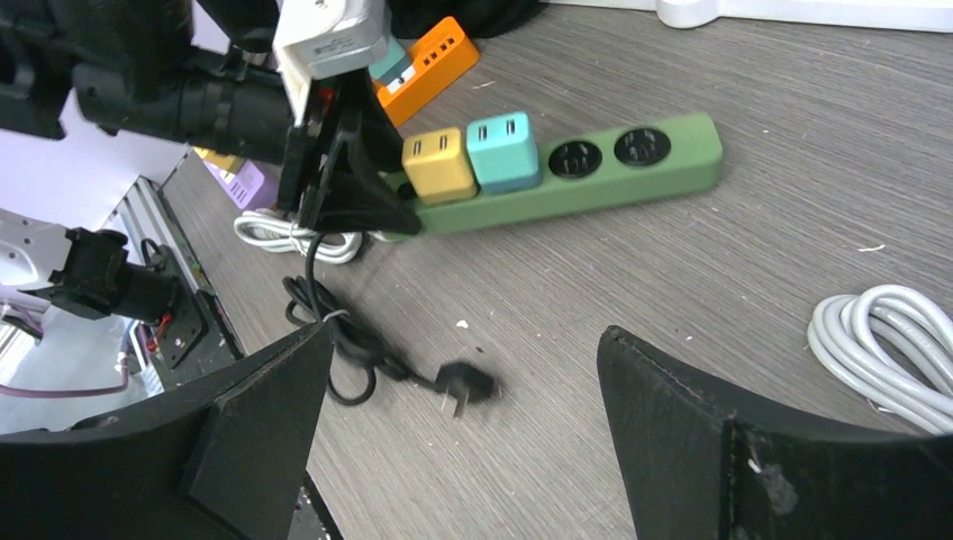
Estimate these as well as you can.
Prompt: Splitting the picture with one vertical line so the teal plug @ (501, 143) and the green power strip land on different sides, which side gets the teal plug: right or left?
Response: left

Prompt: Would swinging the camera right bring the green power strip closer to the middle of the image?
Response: yes

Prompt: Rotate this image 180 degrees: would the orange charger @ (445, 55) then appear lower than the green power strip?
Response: yes

